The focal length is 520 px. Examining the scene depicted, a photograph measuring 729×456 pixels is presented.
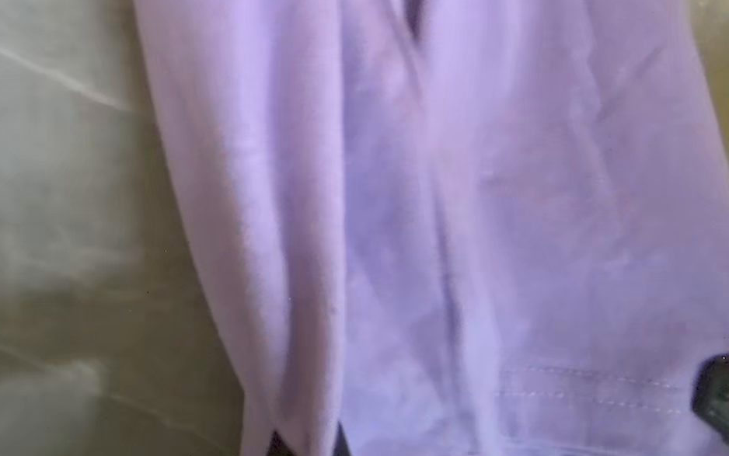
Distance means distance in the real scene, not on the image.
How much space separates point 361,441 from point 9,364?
8.5 centimetres

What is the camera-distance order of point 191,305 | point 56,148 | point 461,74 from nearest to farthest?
point 56,148
point 191,305
point 461,74

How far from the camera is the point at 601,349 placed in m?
0.174

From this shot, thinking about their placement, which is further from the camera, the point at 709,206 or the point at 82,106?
the point at 709,206

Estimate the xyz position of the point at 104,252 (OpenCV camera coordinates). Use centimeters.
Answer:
(-5.2, 0.4, 10.0)

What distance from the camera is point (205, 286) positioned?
0.361 ft

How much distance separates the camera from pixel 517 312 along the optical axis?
16.6cm

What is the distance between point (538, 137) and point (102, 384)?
133 millimetres

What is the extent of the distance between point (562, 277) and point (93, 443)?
13.2cm

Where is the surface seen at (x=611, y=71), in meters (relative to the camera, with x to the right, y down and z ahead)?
(0.075, -0.047, 0.168)

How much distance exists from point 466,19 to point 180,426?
0.397 feet

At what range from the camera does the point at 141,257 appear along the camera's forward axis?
0.344 feet

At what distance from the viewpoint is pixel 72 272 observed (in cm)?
9.6

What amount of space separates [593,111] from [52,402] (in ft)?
0.525

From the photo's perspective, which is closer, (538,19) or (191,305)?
(191,305)

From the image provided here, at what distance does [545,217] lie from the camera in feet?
0.540

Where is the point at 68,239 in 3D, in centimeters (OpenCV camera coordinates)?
(-5.7, 0.2, 9.4)

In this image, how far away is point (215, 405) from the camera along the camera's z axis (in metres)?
0.122

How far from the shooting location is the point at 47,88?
0.088m

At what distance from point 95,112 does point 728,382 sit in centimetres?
18.1

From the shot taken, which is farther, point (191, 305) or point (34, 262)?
point (191, 305)

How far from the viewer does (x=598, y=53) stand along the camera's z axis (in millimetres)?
168

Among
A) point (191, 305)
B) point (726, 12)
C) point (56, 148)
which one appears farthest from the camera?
point (726, 12)
